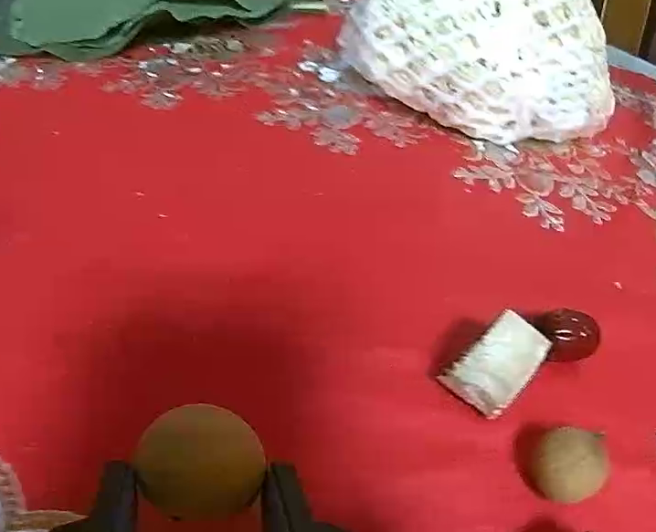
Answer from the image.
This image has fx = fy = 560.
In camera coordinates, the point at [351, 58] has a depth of 31.8 centimetres.
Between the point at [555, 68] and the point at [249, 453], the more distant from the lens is the point at [555, 68].
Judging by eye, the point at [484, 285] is 22.1 centimetres from the camera.
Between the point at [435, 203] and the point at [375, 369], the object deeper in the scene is the point at [435, 203].
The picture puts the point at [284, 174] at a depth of 26.1 centimetres.
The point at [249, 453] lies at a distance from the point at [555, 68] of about 25.5 centimetres.
